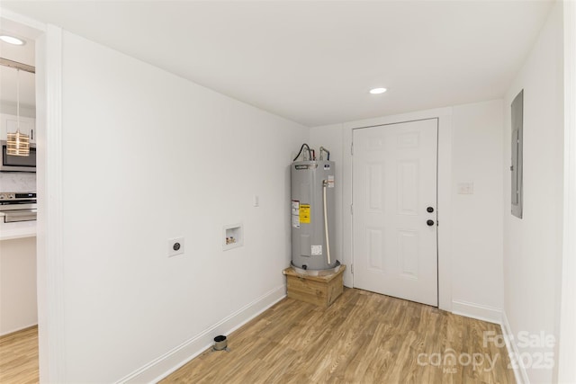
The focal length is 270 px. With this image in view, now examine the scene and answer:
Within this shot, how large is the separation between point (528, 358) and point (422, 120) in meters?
2.25

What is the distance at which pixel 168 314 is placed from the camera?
1.98m

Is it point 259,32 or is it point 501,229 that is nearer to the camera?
point 259,32

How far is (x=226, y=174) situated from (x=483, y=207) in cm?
255

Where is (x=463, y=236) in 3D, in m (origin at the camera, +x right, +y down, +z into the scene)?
(1.82, 0.46, 2.78)

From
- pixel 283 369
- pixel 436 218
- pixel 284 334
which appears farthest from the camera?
pixel 436 218

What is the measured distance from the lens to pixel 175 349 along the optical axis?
6.59 ft

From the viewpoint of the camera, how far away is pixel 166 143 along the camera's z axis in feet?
6.39

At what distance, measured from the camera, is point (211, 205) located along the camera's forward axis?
232 cm

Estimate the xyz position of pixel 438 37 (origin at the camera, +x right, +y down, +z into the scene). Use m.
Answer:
(0.84, -0.86, 1.48)

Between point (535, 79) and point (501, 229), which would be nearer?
point (535, 79)

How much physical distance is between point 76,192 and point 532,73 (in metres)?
2.74

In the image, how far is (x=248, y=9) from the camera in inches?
49.3

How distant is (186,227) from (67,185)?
2.72ft

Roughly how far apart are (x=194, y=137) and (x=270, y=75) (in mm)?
773

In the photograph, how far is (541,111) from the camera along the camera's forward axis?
141 centimetres

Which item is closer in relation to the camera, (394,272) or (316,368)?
(316,368)

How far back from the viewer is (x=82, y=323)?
1.52m

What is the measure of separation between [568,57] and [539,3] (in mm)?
396

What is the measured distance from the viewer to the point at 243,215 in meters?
2.67

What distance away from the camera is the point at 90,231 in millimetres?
1545

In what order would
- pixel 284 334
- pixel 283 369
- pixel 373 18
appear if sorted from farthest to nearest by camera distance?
pixel 284 334 > pixel 283 369 > pixel 373 18

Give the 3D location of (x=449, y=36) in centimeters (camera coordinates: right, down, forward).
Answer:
(89, -86, 147)
